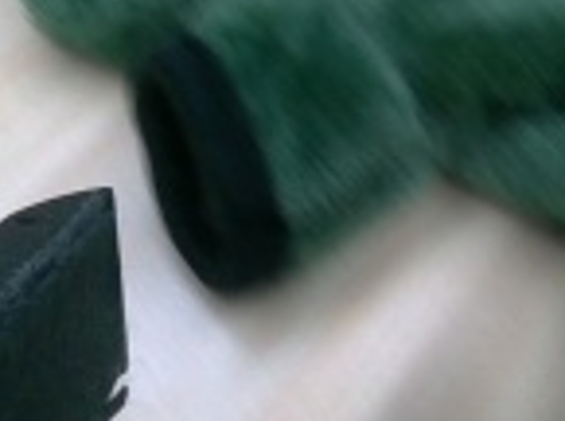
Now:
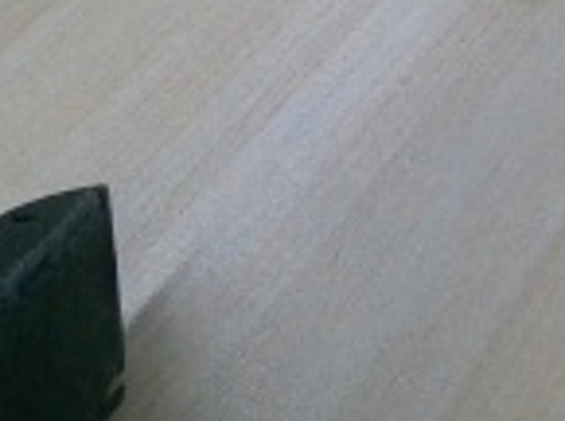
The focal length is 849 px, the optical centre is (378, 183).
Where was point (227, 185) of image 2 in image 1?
out of view
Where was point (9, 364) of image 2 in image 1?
on the gripper
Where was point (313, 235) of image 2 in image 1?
out of view
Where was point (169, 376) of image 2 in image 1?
out of view
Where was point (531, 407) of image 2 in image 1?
out of view
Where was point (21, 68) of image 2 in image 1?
out of view
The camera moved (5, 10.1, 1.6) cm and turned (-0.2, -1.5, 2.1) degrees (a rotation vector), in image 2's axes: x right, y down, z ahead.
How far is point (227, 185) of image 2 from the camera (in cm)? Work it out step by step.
Same point in image 1: out of view, so can't triangulate
Estimated depth: about 11.5 cm
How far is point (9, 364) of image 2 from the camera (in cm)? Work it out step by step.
Same point in image 1: it moves with the camera, so can't triangulate
Estimated depth: about 6.8 cm
